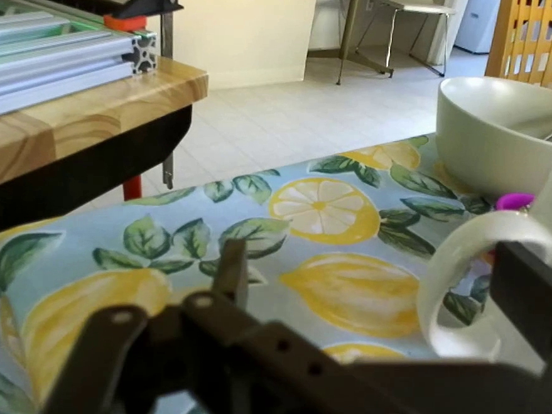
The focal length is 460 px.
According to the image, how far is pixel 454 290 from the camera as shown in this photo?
254 mm

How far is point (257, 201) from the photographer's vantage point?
0.303 meters

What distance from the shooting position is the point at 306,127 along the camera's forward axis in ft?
7.699

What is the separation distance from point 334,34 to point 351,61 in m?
0.239

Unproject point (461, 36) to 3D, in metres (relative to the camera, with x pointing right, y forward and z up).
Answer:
(1.668, 4.092, 1.534)

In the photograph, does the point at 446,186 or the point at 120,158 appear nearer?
the point at 446,186

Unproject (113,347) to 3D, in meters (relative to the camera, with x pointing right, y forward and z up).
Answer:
(-0.034, 0.098, -0.030)

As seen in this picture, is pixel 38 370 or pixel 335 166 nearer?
pixel 38 370

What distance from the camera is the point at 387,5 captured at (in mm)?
3420

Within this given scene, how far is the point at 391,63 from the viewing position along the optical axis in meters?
3.711

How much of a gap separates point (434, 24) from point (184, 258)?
162.87 inches

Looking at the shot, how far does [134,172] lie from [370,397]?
41.9 cm

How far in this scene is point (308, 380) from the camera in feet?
0.270

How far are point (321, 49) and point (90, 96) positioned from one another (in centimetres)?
330.6

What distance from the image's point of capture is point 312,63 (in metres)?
3.339

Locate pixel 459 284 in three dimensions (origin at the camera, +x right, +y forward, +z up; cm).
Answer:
(10.4, 25.9, -4.4)

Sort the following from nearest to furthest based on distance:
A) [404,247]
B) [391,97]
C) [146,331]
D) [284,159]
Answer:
[146,331] < [404,247] < [284,159] < [391,97]

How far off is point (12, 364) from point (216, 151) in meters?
1.758

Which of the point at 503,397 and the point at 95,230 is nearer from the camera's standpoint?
the point at 503,397

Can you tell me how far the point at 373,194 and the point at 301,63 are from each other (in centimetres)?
279.1

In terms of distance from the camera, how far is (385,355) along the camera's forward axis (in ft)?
0.681

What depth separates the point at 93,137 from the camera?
38.2 cm

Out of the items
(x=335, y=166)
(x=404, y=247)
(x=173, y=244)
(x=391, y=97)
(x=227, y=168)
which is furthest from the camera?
(x=391, y=97)
